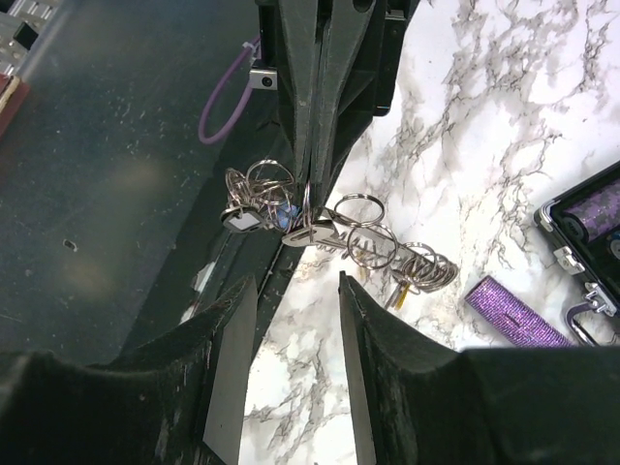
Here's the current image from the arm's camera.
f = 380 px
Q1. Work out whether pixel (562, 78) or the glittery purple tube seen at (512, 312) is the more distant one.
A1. Pixel (562, 78).

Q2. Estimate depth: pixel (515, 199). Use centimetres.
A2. About 42.5 centimetres.

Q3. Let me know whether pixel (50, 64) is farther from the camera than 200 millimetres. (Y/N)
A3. Y.

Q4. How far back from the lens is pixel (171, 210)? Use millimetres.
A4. About 484 millimetres.

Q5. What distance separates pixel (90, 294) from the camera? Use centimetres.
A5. About 47.2 centimetres.

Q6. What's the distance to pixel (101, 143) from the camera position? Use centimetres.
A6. About 52.7 centimetres.

